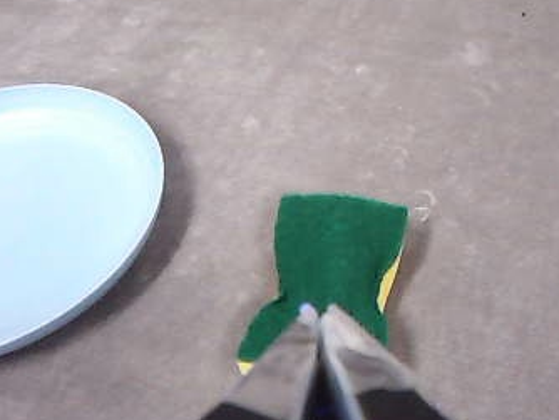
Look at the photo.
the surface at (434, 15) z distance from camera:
53 cm
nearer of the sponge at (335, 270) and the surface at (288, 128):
the sponge at (335, 270)
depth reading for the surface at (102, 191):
45 cm
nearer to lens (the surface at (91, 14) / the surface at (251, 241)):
the surface at (251, 241)
